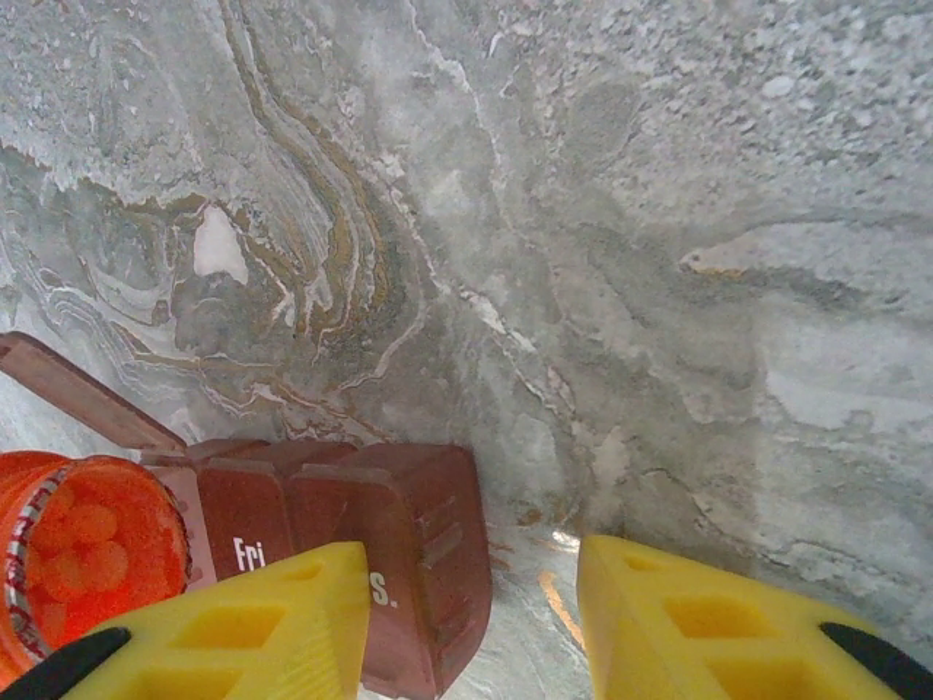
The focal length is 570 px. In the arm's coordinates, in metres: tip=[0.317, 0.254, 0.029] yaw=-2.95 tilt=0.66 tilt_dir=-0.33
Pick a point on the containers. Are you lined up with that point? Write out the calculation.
Containers: pixel (401, 525)
Spot straight below the gripper: (515, 534)
Error right in the image ≈ -0.008 m
Error up in the image ≈ 0.009 m
Image right, in the arm's axes = (cos(yaw), sin(yaw)) = (cos(-2.95), sin(-2.95)) = (-0.982, -0.190)
Image up, in the arm's axes = (-sin(yaw), cos(yaw)) = (0.190, -0.982)
Move = error right × image right + error up × image up = -0.008 × (-0.982, -0.190) + 0.009 × (0.190, -0.982) = (0.010, -0.007) m
Target = tip + move = (0.317, 0.254) + (0.010, -0.007) = (0.327, 0.247) m
Distance to move = √(0.010² + (-0.007)²) = 0.012 m
Lined up (within 0.02 m)? 0.012 < 0.02, so yes
